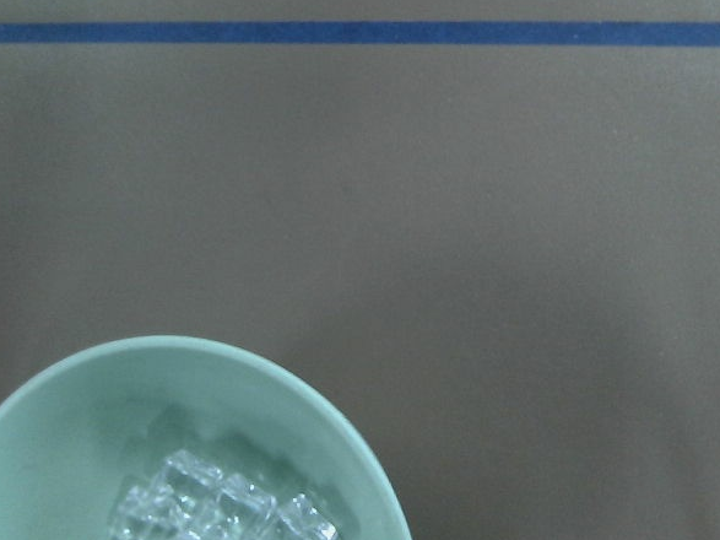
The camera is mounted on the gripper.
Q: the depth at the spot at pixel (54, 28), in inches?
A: It's about 10.5 inches away.
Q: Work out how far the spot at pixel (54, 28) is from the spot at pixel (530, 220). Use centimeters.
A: Looks like 23.3 centimeters.
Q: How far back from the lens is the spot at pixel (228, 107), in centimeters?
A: I'd say 24.5 centimeters.
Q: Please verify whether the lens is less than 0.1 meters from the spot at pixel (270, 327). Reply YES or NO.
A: NO.
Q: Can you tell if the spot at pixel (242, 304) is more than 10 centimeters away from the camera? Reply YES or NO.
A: YES.
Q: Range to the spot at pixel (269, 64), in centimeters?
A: 24.4 centimeters from the camera.
